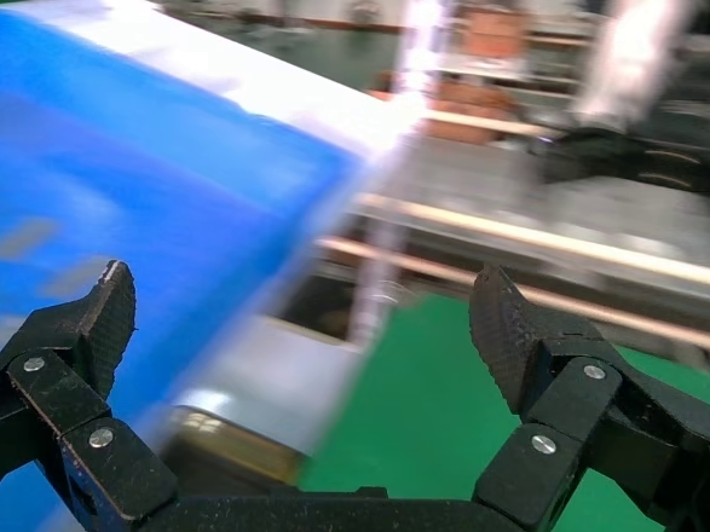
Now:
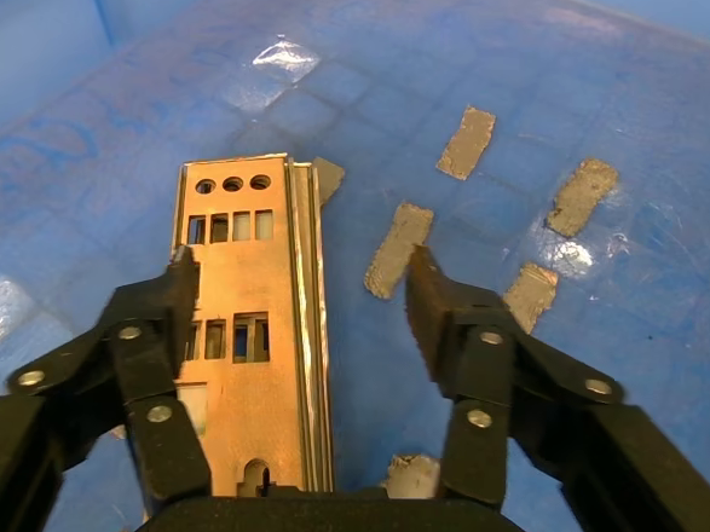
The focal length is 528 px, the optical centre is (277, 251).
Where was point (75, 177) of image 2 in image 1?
out of view
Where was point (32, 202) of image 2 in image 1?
out of view
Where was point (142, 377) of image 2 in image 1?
on the gripper
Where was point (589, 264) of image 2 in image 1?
hidden
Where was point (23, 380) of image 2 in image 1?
on the gripper
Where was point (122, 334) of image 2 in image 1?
on the gripper
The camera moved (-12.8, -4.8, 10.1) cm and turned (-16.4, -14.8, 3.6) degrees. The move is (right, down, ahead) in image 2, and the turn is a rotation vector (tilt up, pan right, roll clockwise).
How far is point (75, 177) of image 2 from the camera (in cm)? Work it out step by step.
Match in image 1: out of view, so can't triangulate
Depth by eye ≈ 24.6 cm
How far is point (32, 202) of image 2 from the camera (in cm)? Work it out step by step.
Match in image 1: out of view, so can't triangulate
Depth by eye ≈ 23.8 cm
